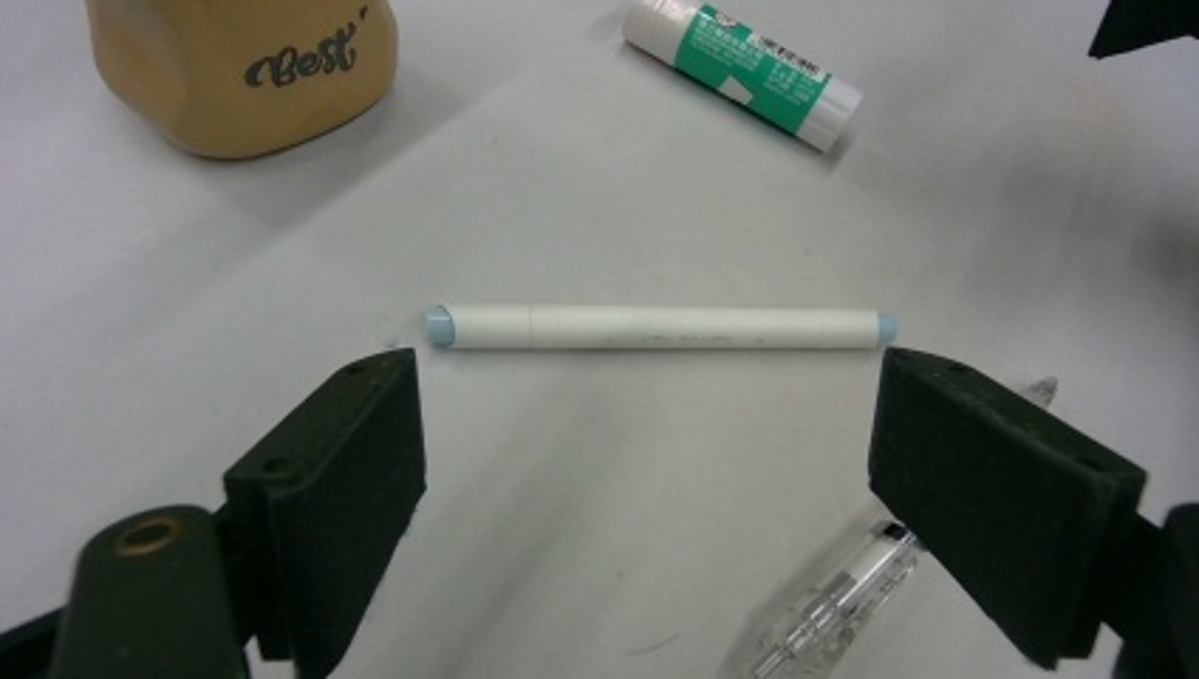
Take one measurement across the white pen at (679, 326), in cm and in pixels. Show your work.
Actual size ≈ 14.4 cm
Edge pixels: (428, 326), (895, 326)
Size in the image = 895 - 428 = 467 px
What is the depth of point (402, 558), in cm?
14.4
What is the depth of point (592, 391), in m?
0.175
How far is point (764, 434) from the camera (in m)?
0.180
